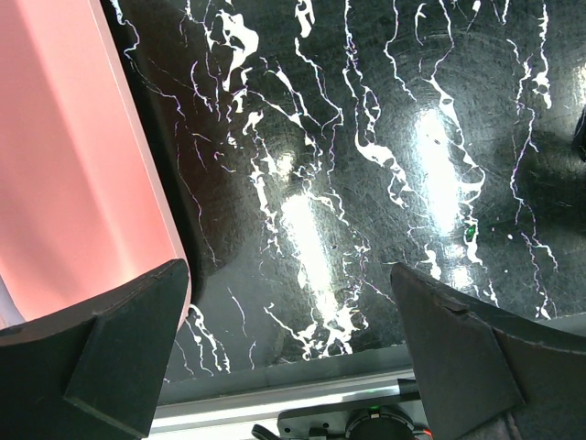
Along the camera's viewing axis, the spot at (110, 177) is 0.295 metres out.
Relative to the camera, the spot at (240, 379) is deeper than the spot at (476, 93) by 0.100 metres.
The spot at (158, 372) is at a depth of 0.119 metres.
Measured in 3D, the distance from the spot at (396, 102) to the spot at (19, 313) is 0.394 metres.
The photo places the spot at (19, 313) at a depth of 0.341 metres.
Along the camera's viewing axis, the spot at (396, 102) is 0.274 metres out.
